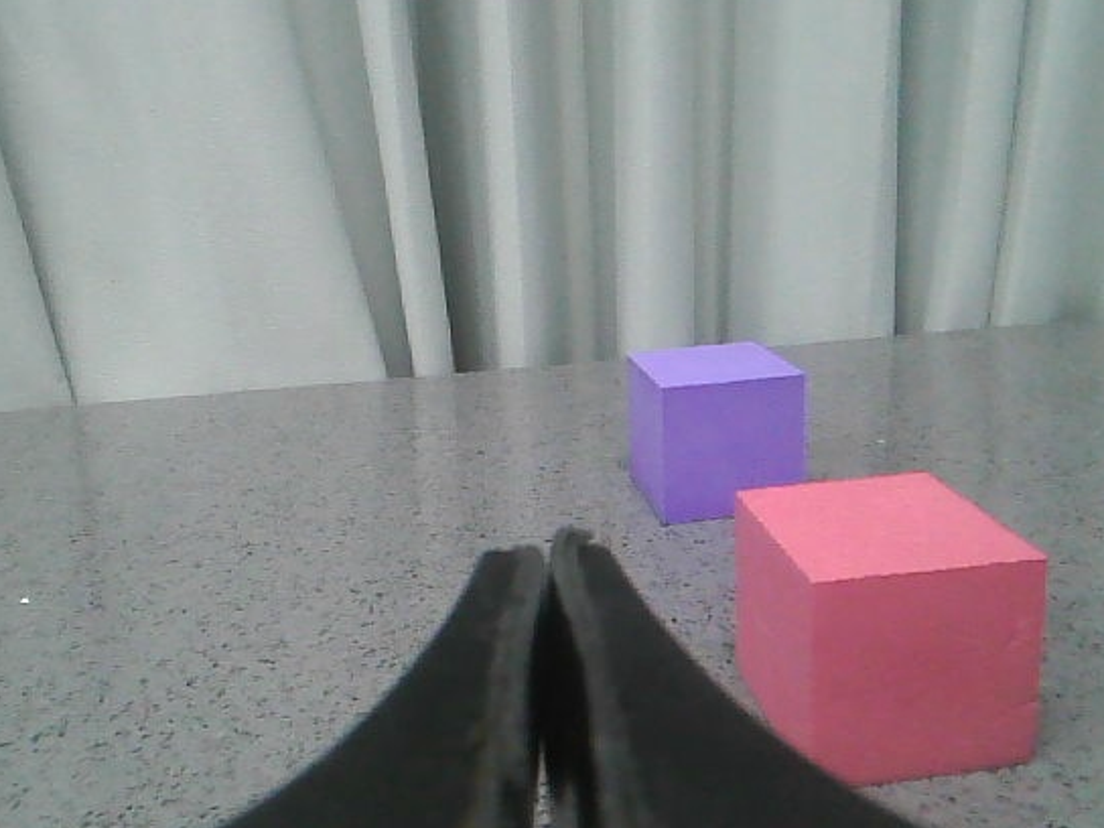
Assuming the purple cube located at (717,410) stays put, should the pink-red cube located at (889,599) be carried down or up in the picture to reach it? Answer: Up
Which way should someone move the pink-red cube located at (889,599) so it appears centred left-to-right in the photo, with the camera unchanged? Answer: Left
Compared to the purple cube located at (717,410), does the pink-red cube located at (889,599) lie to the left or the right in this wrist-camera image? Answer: Right
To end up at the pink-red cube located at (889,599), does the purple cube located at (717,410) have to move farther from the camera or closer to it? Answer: Closer
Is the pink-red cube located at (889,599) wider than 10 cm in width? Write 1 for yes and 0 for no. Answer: 0
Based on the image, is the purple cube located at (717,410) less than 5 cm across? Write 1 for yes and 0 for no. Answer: 0
